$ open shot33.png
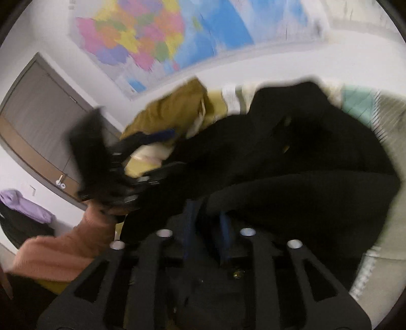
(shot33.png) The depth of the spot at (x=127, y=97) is 735 mm.
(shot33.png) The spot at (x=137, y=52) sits 391 mm from the camera.
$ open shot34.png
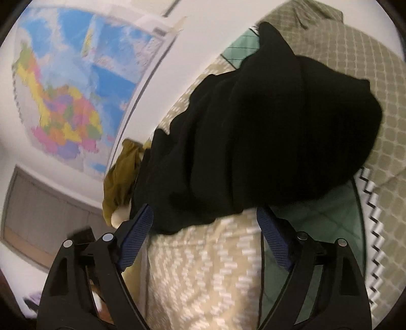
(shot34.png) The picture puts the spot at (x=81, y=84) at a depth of 276 mm.
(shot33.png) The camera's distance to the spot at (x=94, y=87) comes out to 798 mm.
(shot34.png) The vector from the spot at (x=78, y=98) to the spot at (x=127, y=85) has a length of 186 mm.
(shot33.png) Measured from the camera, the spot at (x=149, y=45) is 345 mm away.
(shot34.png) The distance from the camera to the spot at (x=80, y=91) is 294 mm.
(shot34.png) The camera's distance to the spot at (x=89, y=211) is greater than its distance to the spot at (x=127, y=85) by 830 mm.
